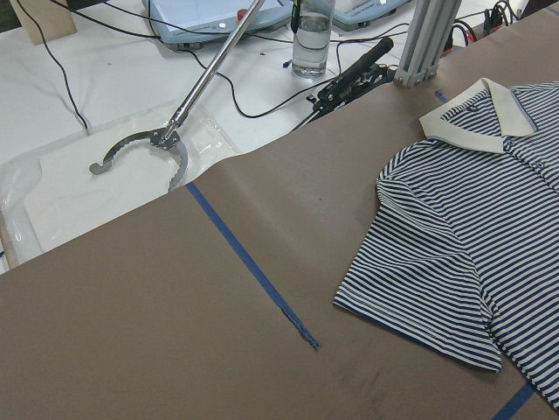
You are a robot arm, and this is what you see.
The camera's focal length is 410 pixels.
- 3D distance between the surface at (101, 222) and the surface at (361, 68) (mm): 513
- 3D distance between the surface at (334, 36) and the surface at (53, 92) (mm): 592
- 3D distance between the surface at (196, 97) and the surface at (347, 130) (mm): 294
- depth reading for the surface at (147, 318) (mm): 411
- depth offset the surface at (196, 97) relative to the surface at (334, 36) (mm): -185
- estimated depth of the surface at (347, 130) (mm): 578
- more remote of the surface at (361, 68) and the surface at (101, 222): surface at (361, 68)
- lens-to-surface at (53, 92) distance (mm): 772
